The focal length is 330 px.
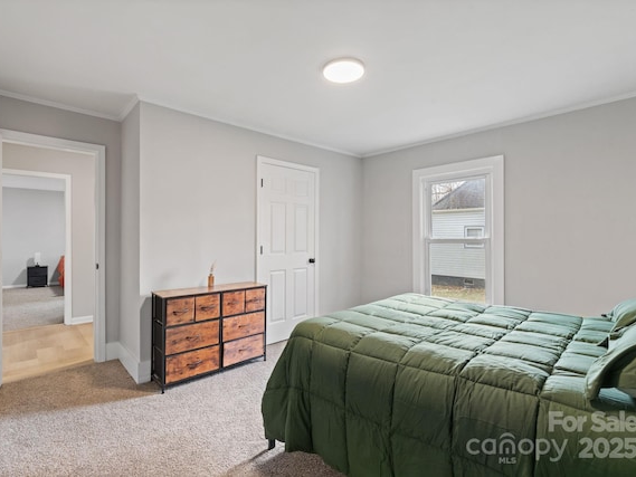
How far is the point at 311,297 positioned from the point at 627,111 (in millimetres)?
3643

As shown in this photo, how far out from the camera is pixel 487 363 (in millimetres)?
1428

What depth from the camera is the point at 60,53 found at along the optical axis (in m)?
2.20

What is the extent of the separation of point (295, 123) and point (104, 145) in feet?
6.48

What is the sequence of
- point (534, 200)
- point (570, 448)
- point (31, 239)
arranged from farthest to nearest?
point (31, 239) → point (534, 200) → point (570, 448)

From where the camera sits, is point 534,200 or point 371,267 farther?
point 371,267

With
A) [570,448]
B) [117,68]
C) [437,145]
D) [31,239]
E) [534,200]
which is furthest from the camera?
[31,239]

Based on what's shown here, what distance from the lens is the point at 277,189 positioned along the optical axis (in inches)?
159

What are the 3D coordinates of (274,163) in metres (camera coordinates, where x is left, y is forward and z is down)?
(0.53, 3.97, -0.89)

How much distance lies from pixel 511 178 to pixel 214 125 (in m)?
3.20

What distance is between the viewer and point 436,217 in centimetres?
438

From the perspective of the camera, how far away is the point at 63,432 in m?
2.11

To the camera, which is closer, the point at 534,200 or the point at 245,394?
the point at 245,394

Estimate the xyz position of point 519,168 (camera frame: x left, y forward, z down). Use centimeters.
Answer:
(-212, 361, -74)

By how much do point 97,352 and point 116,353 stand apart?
0.57ft

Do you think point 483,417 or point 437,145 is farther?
point 437,145

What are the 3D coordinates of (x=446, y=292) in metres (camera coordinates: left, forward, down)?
(-1.61, 4.27, 0.68)

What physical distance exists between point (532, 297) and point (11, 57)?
16.0 feet

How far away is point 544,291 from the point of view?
344 centimetres

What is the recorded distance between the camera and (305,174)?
4.34m

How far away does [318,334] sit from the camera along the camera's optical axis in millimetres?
1925

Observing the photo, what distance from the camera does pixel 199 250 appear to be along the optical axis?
10.8ft

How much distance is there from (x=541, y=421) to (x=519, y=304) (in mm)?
2791
